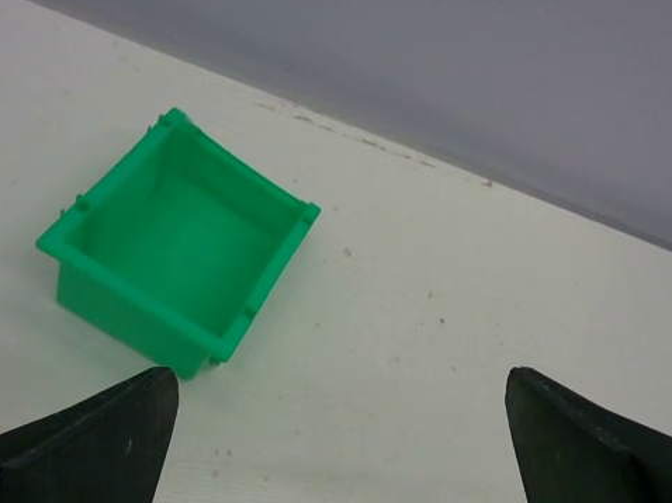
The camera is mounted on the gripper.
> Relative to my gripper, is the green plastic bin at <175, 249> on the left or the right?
left
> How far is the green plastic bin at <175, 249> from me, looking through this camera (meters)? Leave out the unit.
0.418
